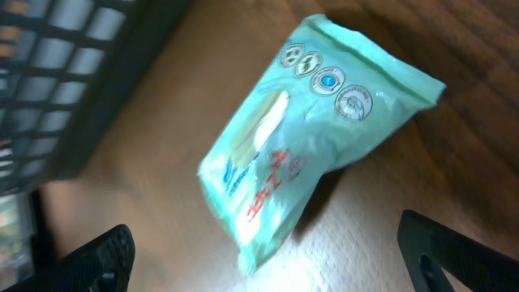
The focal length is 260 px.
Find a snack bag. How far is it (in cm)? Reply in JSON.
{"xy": [337, 93], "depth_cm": 11.1}
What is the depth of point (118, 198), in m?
0.263
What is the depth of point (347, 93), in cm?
10.9
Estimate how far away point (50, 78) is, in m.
0.208
